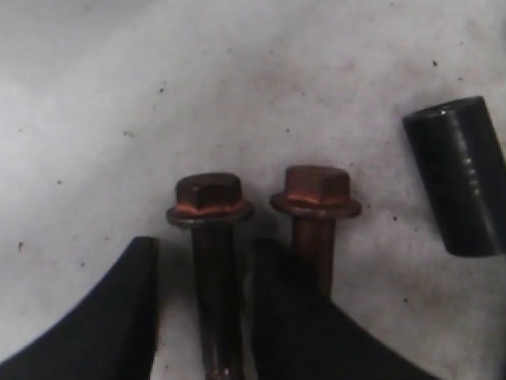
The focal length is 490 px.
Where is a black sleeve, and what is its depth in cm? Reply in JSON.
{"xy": [461, 176], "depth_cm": 10.7}
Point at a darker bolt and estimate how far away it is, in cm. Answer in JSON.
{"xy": [213, 264], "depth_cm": 11.1}
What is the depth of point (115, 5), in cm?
12.1
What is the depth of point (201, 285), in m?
0.113
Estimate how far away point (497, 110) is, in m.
0.122
